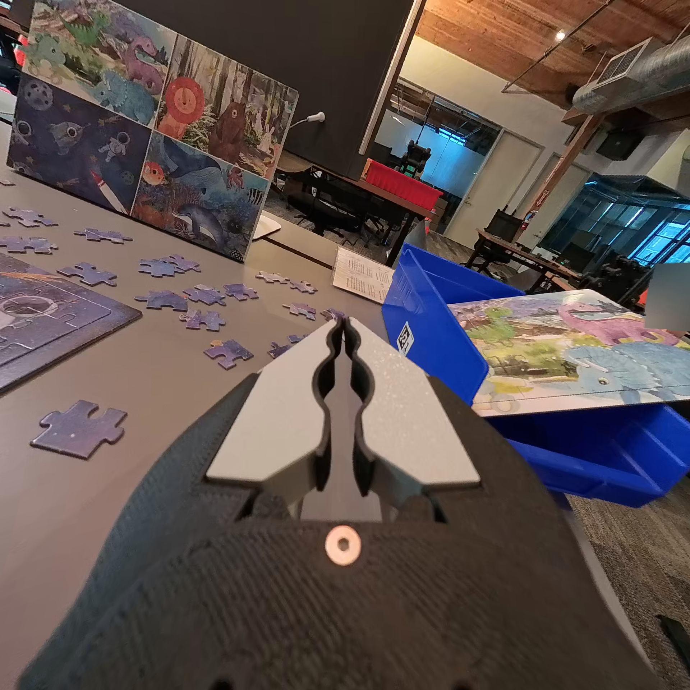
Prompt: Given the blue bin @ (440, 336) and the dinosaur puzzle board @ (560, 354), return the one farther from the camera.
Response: dinosaur puzzle board

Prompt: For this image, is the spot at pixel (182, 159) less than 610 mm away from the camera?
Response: yes

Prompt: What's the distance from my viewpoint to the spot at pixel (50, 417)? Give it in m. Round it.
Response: 0.16

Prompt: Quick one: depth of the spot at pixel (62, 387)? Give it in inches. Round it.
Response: 7

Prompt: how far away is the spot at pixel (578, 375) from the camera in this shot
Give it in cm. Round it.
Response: 29

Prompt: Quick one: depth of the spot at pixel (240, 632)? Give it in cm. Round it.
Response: 4

